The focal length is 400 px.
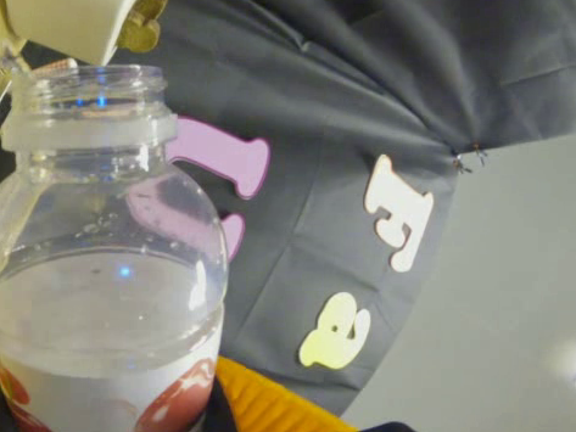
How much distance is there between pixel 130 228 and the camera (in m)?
0.081

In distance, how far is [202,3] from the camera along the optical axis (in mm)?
842

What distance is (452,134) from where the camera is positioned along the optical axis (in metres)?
1.322

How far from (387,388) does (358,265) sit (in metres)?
0.646

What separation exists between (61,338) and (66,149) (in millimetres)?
49

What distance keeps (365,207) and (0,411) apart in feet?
3.665

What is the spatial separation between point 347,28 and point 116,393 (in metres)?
1.088

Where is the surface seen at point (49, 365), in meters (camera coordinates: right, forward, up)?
(-0.050, 0.072, -0.040)

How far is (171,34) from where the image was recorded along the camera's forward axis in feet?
2.638

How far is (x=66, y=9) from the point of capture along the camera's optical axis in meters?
0.345

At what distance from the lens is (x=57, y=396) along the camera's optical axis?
0.246 feet

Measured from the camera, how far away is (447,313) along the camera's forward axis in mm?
1509

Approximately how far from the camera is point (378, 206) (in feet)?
3.873

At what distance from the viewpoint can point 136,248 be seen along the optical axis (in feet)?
0.264

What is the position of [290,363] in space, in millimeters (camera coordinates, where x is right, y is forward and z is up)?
(39, 1044, -455)

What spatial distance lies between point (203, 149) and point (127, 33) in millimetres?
420

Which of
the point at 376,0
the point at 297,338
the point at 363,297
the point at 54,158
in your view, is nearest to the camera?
the point at 54,158

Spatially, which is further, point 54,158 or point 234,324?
point 234,324

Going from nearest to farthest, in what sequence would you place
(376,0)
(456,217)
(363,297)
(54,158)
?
(54,158) < (376,0) < (363,297) < (456,217)

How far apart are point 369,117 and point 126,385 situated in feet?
3.791

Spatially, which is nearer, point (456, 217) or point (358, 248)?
point (358, 248)

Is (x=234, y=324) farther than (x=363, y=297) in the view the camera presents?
No

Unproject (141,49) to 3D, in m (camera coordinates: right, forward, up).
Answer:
(-0.190, 0.499, 0.277)
